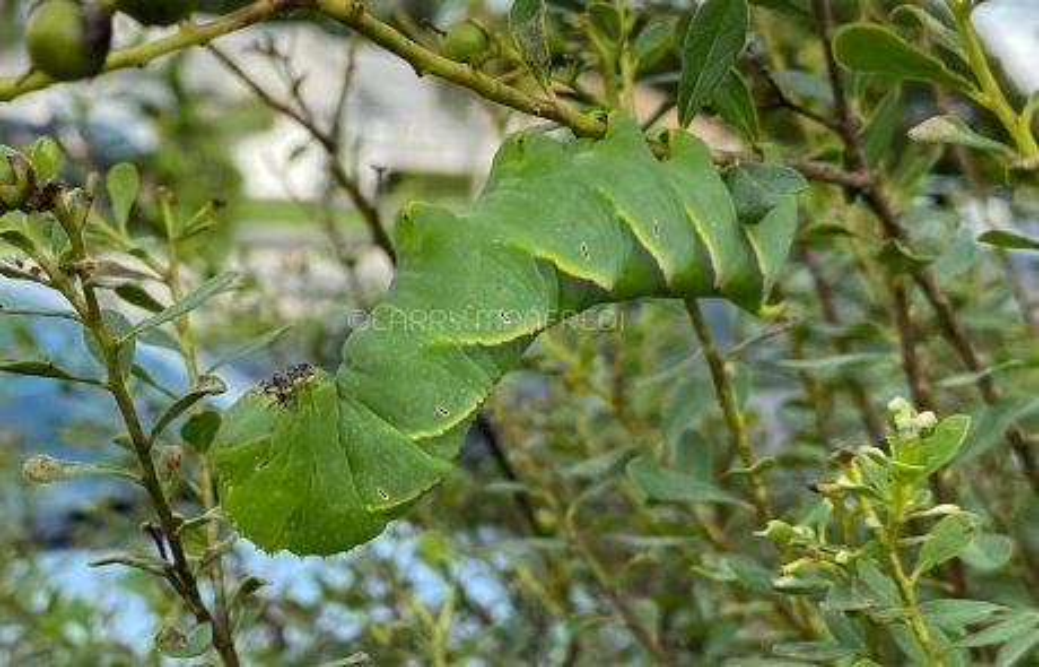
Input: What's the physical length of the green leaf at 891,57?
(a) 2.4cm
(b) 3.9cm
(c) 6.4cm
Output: (a)
